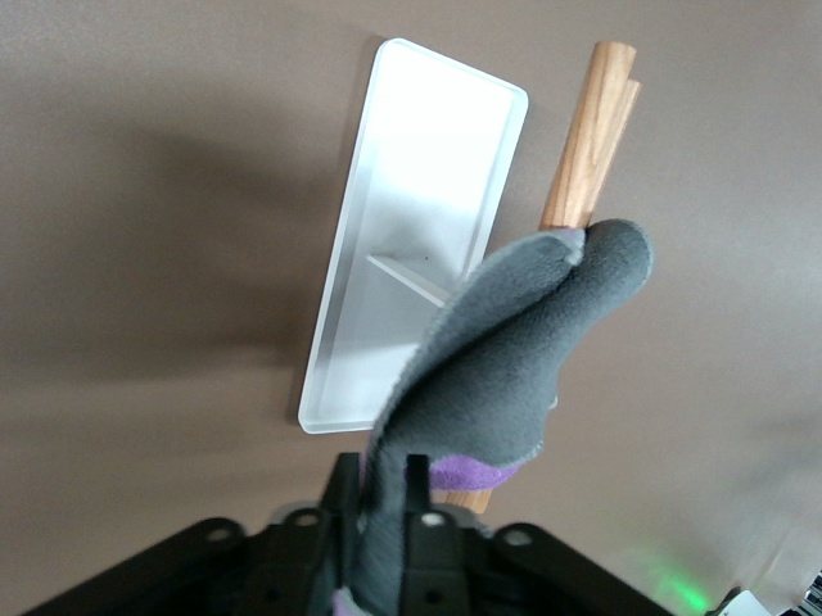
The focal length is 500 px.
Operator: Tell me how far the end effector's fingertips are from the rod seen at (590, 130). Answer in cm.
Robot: The rod seen at (590, 130) is 15.4 centimeters away.
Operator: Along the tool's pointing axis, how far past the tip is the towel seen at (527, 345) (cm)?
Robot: 0.7 centimeters in the pointing direction.
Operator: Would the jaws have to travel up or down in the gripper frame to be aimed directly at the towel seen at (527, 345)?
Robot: Move up.
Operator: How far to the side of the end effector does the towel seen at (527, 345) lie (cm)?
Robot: 4.8 centimeters right or so.
